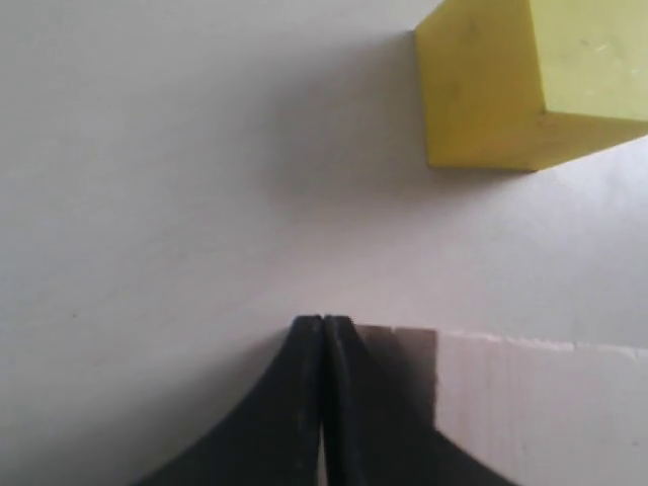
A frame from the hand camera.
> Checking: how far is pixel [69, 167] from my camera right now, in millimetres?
About 147 mm
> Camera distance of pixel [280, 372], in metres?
About 0.089 m
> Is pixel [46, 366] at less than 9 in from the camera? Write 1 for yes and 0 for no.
1
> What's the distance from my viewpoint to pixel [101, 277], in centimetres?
About 14.5 cm
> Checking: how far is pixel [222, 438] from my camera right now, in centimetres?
About 6.8 cm
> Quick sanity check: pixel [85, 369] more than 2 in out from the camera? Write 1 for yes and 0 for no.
1
